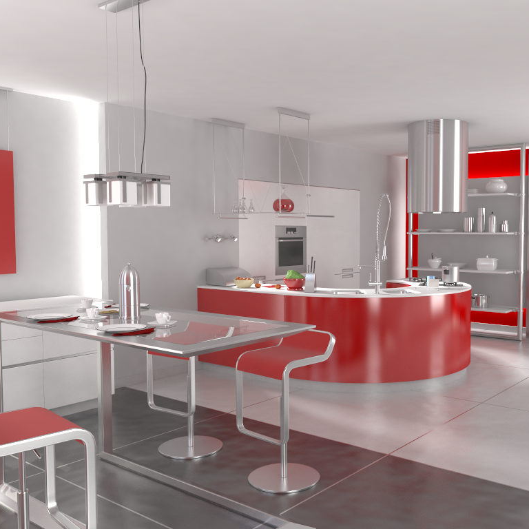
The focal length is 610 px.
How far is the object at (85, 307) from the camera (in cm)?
351.0
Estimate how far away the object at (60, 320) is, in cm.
303.8
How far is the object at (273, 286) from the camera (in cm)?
626.9
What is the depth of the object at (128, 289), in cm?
317.5
